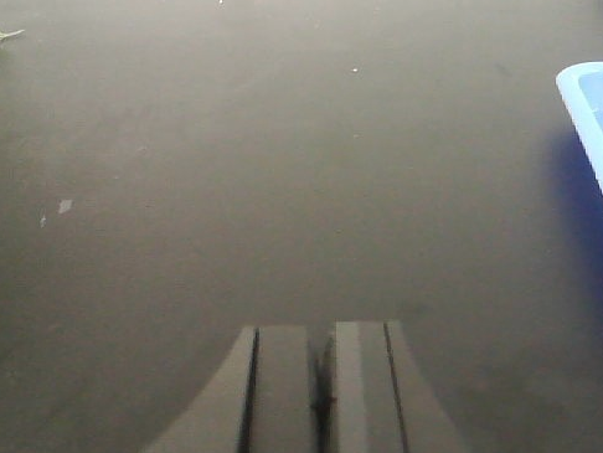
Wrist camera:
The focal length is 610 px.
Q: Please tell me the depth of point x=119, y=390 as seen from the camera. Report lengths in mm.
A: 274 millimetres
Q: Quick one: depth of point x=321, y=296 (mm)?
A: 312 millimetres
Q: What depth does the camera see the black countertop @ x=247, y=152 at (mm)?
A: 434 millimetres
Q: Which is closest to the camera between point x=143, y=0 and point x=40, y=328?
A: point x=40, y=328
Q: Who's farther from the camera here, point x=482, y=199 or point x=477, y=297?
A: point x=482, y=199
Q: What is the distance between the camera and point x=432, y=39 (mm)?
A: 583 millimetres
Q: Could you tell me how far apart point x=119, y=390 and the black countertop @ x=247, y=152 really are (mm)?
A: 207 millimetres
